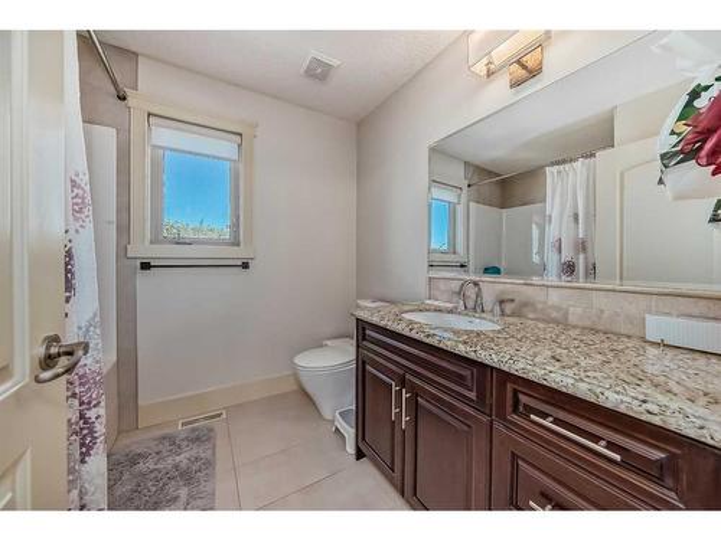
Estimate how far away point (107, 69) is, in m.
1.558
